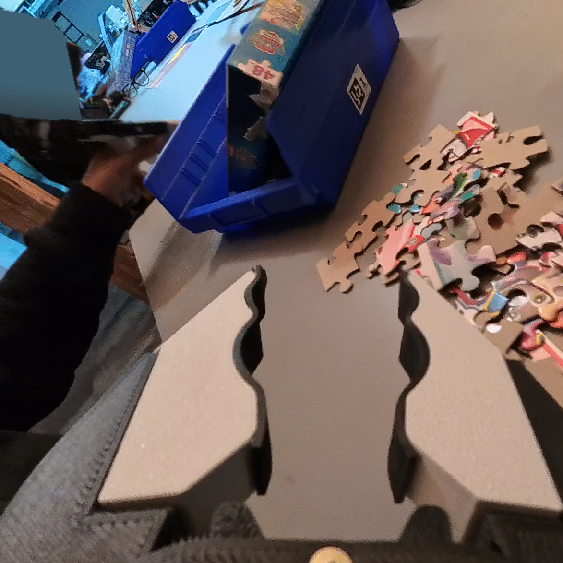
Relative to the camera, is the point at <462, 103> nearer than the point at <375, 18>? Yep
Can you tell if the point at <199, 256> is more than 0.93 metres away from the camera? Nope
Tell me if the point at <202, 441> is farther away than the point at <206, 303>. Nope
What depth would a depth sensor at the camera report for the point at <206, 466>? 0.067 metres
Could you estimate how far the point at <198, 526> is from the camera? 0.066 metres
